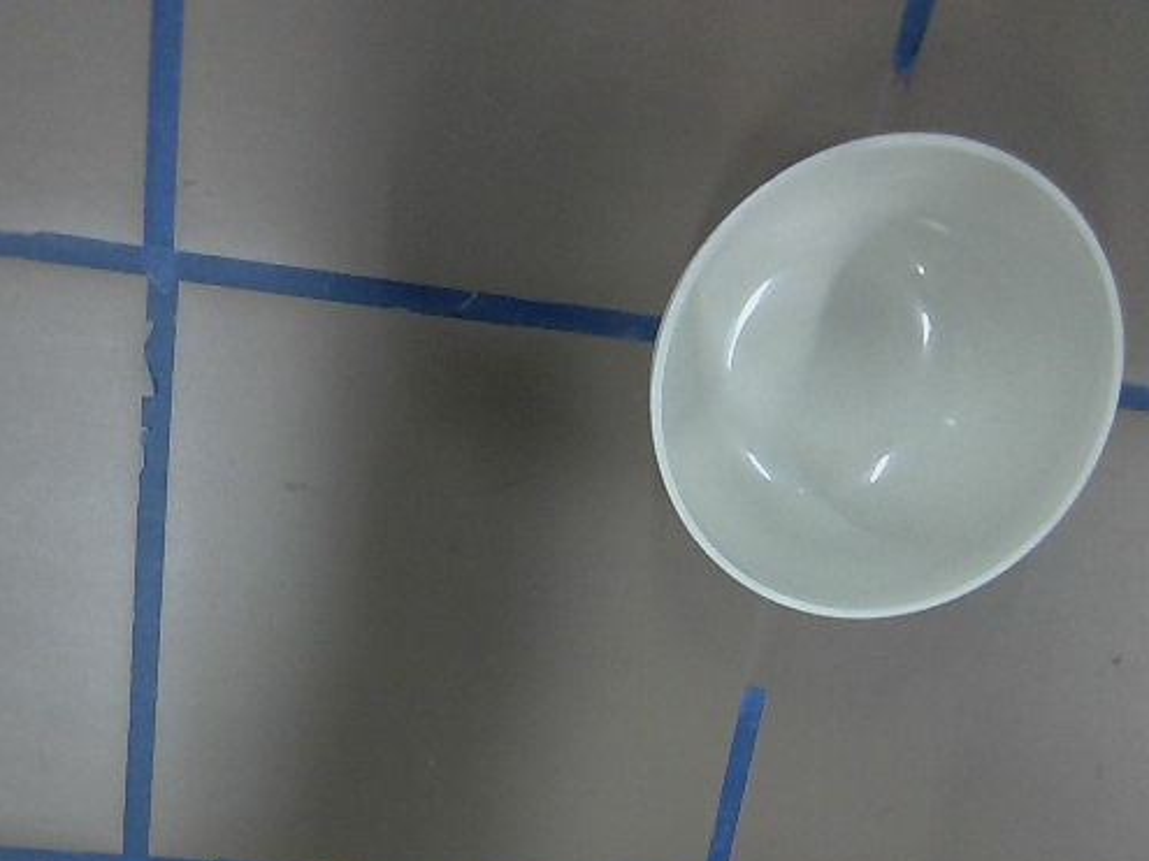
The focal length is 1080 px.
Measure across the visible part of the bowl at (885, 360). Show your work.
Physical span ≈ 15.1 cm
Edges: (886, 135), (886, 616)
Span in the image = 616 - 135 = 481 px
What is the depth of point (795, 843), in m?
0.461
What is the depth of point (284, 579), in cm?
40.2
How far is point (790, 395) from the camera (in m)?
0.399
